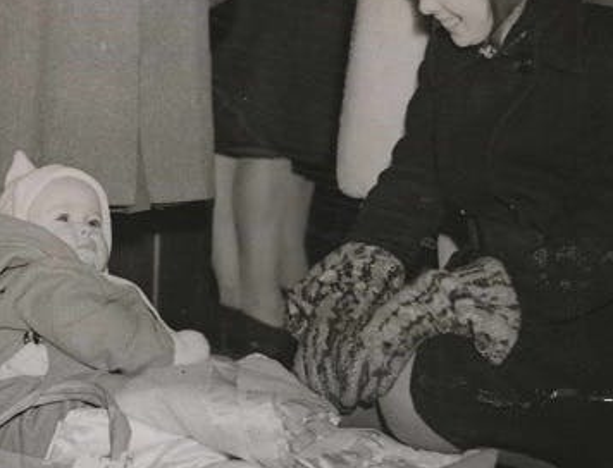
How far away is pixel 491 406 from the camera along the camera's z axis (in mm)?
2851

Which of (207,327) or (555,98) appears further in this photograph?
(207,327)

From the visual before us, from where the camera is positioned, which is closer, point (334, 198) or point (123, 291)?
point (123, 291)

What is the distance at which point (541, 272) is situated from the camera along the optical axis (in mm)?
2826

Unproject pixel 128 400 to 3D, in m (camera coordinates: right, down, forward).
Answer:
(-0.30, 0.28, 2.77)

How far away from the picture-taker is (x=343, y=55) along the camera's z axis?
12.5ft

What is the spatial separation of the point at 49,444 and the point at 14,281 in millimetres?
314

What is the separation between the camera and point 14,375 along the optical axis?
291 cm

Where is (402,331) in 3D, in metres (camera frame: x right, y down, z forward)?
(0.16, 0.17, 2.85)

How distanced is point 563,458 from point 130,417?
2.57 ft

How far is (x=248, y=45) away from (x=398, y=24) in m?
0.65

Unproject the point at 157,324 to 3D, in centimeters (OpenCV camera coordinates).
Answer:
(-27, 17, 305)

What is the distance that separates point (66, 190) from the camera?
3103 mm

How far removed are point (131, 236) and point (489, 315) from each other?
130 centimetres

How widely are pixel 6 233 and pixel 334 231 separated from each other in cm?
124

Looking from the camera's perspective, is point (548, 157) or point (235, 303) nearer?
point (548, 157)

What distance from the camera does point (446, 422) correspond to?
9.35 ft

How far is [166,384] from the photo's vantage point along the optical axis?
279 centimetres

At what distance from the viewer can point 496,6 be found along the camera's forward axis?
9.45 feet

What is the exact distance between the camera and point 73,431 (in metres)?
2.77

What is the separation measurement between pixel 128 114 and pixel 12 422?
90 centimetres
